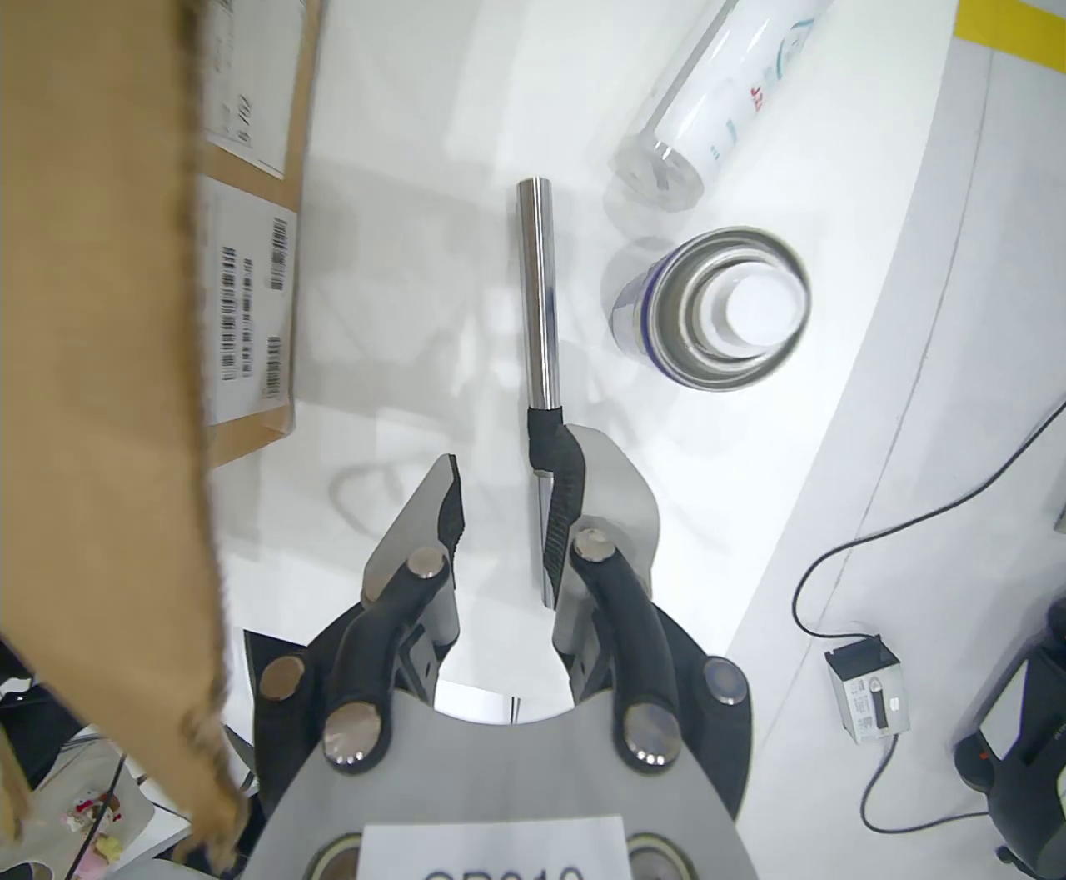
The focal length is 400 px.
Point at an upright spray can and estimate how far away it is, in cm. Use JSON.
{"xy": [708, 308], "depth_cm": 9.8}
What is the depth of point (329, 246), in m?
0.208
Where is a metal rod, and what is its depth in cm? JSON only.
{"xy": [537, 292], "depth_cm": 19.5}
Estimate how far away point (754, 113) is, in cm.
13.9
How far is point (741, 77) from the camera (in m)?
0.130
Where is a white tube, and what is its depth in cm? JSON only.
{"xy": [724, 92], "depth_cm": 13.2}
